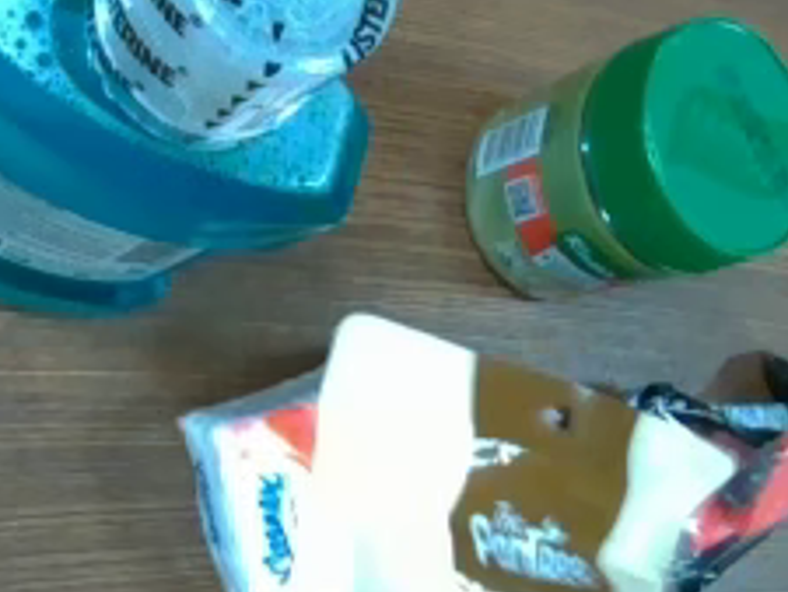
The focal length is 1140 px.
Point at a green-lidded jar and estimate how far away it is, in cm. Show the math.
Location: (646, 173)
Opposite edges: (603, 61), (674, 274)
Size in pixels = sqrt((674 - 603)**2 + (274 - 61)**2) = 225 px
Real size ~ 6.0 cm
Depth = focal length * real size / size in pixels = 1140 * 6.0 / 225 = 30.4 cm
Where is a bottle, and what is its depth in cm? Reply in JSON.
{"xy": [117, 124], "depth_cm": 16.1}
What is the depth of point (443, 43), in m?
0.361
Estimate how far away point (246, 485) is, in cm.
29.7
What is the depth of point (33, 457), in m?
0.288
